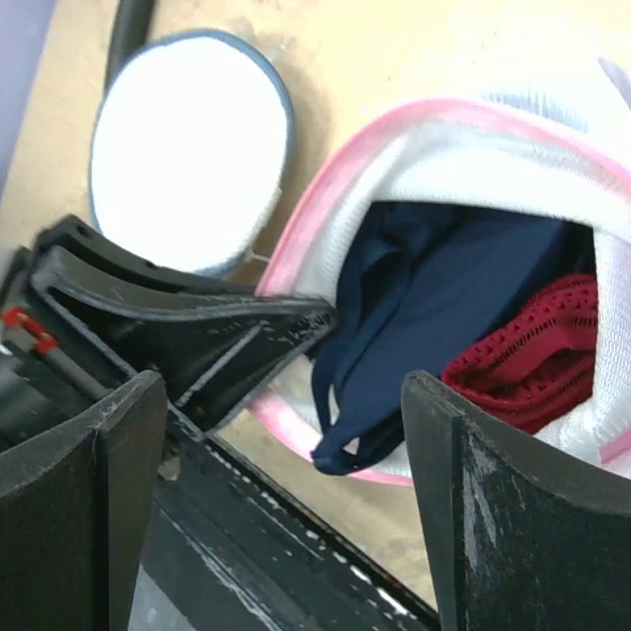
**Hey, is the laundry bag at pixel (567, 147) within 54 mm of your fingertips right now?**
no

